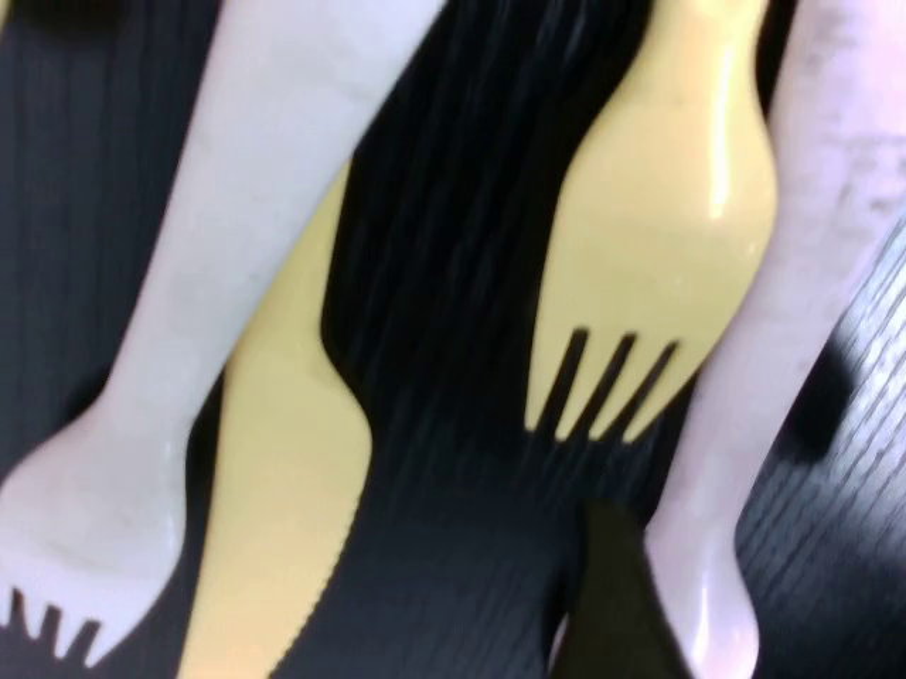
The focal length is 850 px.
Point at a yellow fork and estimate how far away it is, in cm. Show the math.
Location: (668, 204)
Edge pixels: (560, 199), (767, 240)
Size in the image = √((767 − 560)² + (240 − 199)²) = 211 px
Physical size ≈ 2.6 cm
Depth = focal length × physical size ÷ size in the image = 850 × 2.6 ÷ 211 = 10.5 cm
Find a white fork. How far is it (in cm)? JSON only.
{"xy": [300, 74], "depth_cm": 8.5}
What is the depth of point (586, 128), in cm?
9.9
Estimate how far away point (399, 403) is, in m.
0.12
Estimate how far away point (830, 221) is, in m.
0.10
